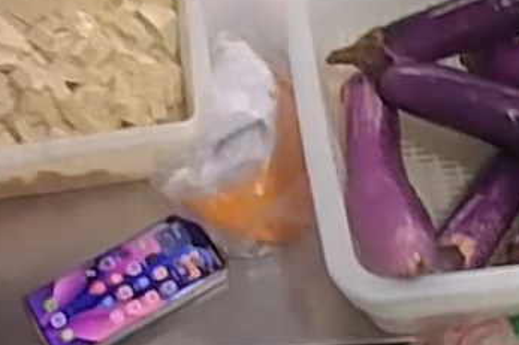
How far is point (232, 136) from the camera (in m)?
0.71
